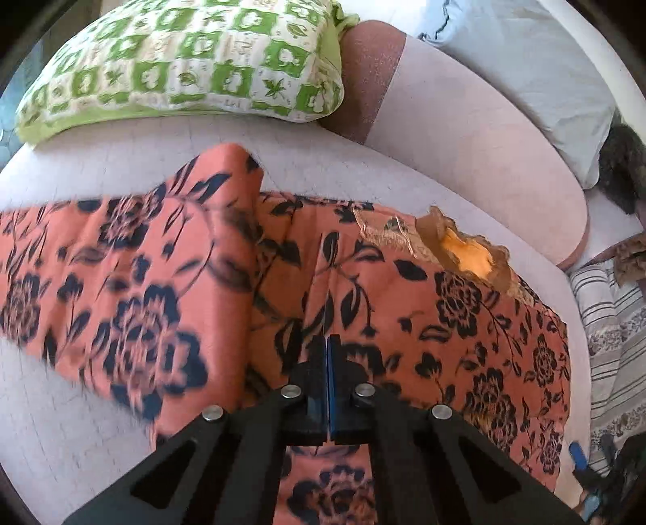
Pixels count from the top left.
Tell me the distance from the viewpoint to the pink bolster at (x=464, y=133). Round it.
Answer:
Roughly 0.30 metres from the viewpoint.
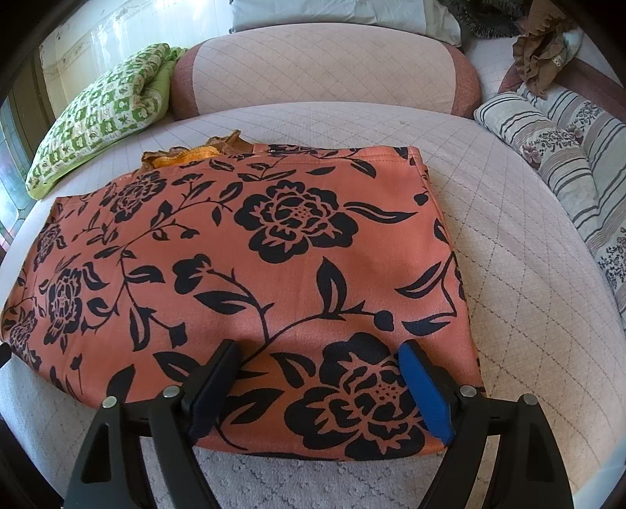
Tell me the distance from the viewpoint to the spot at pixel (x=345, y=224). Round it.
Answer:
Roughly 0.15 metres from the viewpoint.
